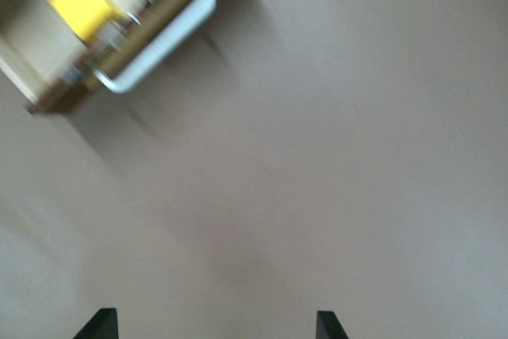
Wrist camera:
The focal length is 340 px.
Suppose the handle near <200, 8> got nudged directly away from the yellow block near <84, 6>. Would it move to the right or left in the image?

right

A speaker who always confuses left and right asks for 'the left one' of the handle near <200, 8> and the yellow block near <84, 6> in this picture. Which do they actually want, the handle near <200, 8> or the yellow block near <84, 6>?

the handle

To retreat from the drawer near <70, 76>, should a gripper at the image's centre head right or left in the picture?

right

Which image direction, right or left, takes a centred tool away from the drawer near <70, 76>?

right

